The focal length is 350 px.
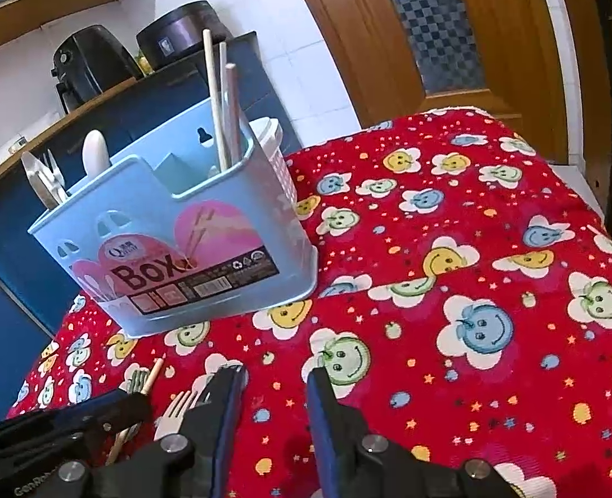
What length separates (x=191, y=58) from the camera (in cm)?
94.2

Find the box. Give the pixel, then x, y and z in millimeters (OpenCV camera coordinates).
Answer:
[180,239], at (-78, -7, 206)

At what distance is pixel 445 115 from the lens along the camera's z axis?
363mm

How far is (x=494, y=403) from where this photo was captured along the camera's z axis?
0.12m

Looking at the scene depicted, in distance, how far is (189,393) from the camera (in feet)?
0.63

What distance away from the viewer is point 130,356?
23.5 cm

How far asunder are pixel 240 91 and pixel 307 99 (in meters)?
0.33

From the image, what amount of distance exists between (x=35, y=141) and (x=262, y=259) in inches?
25.12

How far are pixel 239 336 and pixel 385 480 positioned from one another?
0.535 feet

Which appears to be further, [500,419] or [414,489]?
[500,419]

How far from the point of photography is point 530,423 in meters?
0.11

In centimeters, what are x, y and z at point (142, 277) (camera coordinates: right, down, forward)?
(-11.6, 1.8, 22.5)

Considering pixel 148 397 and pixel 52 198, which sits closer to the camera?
pixel 148 397

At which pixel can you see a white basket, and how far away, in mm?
(275, 142), 290 mm

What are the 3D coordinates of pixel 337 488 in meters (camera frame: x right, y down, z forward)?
(0.009, 0.053, 0.064)

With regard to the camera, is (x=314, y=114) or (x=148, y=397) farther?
(x=314, y=114)

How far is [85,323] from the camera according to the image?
34.4cm

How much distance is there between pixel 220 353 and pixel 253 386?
0.04 metres

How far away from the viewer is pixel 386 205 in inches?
11.29
